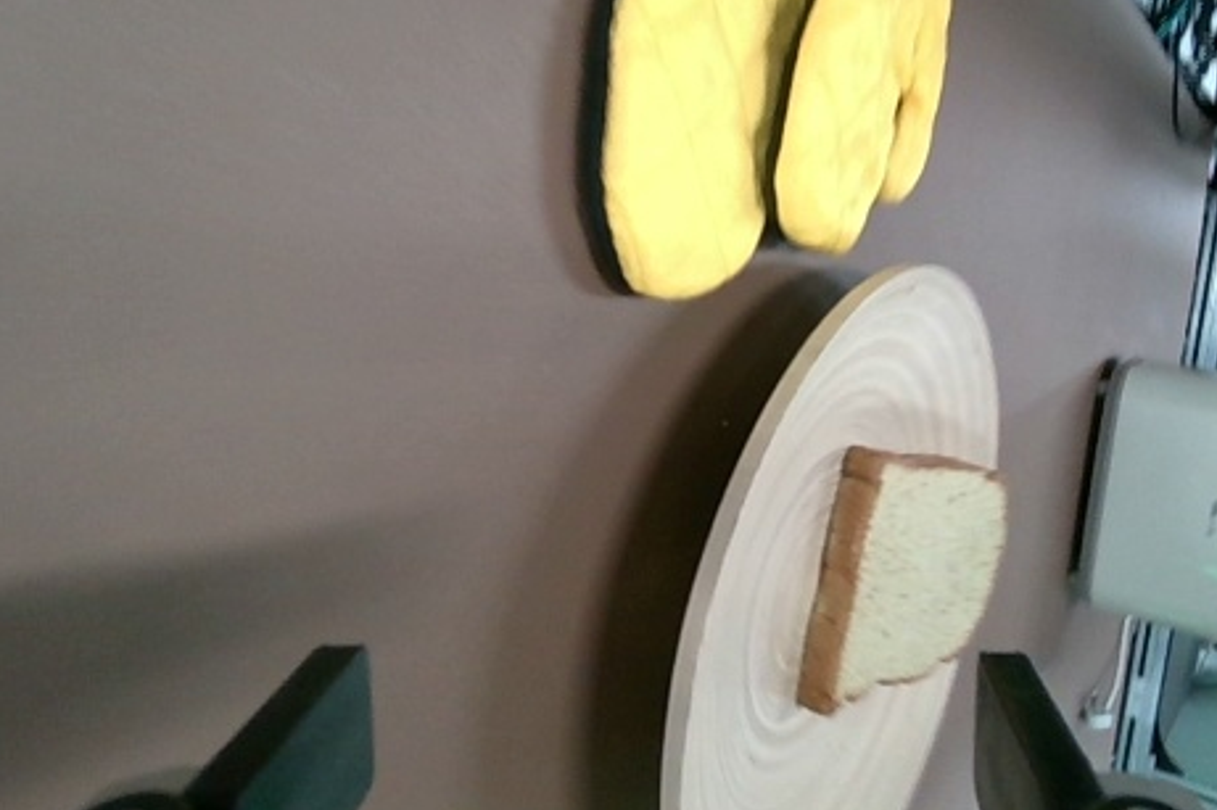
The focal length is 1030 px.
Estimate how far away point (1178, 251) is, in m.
1.349
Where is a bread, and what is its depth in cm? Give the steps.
Location: (912, 550)
Endpoints: (886, 680), (931, 458)
Size in the image = √((931 − 886)² + (680 − 458)²) = 227 px
True size ≈ 9.9 cm
Distance = focal length × true size ÷ size in the image = 1030 × 9.9 ÷ 227 = 44.9 cm
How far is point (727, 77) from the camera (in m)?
0.312
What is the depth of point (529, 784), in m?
0.310
